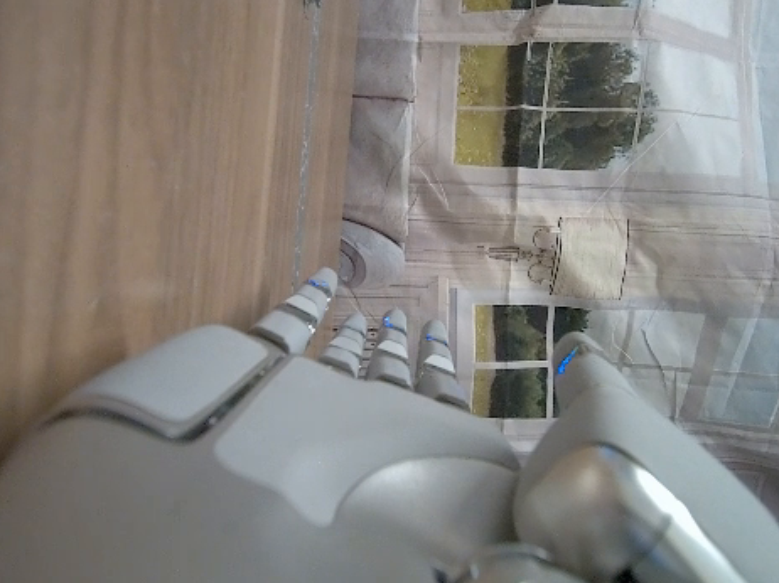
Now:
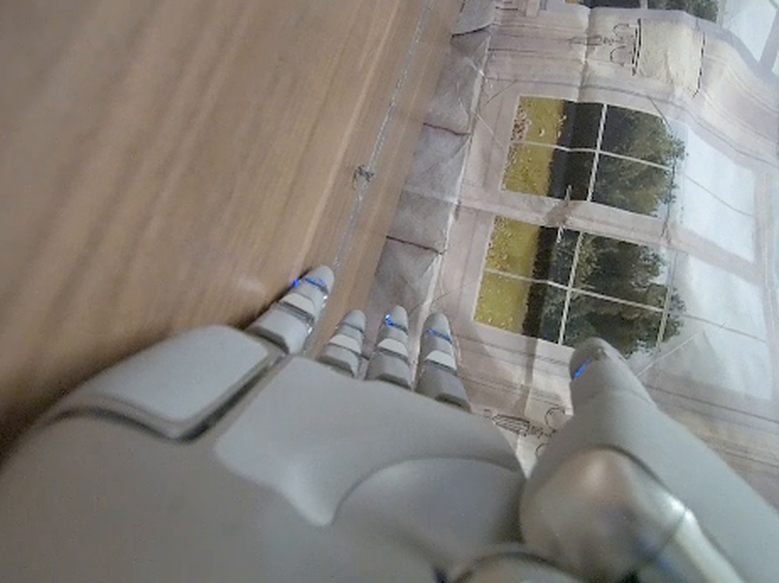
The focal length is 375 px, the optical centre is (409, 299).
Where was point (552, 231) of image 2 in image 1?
[521, 49]
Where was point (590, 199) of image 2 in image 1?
[557, 1]
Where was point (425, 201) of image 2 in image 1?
[384, 45]
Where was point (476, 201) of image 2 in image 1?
[437, 33]
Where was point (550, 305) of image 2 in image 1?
[527, 131]
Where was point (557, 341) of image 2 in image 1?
[536, 165]
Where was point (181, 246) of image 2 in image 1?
[179, 35]
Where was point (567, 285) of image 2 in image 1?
[542, 106]
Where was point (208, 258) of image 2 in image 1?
[201, 56]
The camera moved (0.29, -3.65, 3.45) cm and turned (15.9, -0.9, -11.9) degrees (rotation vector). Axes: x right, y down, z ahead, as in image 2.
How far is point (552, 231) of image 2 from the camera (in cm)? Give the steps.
Same point in image 1: (521, 49)
Lens distortion: small, but non-square pixels can throw off triangulation
Depth by eye ≈ 54.0 cm
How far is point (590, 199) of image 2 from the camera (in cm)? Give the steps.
Same point in image 1: (557, 1)
Lens distortion: small, but non-square pixels can throw off triangulation
Depth by eye ≈ 53.5 cm
